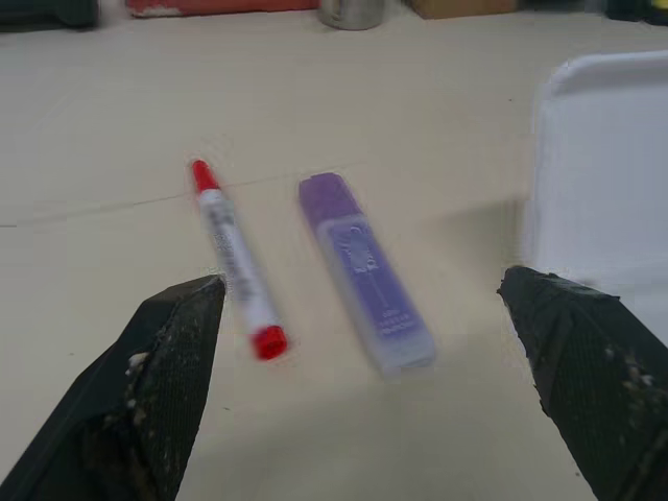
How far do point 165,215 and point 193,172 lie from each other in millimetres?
37

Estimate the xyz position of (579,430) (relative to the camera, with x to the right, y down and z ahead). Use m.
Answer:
(0.043, 0.031, 0.073)

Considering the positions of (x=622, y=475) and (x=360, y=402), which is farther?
(x=360, y=402)

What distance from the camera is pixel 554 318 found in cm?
8.0

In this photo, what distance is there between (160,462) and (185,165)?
0.830 ft

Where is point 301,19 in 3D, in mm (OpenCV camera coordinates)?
(-40, -282, 493)

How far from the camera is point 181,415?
72mm

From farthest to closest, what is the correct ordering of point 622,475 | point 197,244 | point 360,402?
point 197,244
point 360,402
point 622,475

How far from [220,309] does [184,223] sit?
0.162 m

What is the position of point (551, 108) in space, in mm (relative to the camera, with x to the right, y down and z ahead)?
(83, -56, 157)

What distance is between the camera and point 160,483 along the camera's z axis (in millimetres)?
65

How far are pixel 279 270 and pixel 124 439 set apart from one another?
16.8 cm

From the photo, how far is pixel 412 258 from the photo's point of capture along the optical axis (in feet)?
0.763

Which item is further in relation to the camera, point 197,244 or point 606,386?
point 197,244

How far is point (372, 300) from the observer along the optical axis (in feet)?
0.642

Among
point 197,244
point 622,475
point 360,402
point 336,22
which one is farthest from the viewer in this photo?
point 336,22

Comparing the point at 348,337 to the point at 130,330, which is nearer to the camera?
the point at 130,330

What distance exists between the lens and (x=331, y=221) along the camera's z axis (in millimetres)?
231

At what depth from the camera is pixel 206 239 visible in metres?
0.238

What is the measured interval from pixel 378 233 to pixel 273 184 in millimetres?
80

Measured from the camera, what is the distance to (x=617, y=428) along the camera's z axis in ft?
0.211

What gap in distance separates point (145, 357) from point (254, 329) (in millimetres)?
124

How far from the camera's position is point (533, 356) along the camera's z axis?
8.8 cm
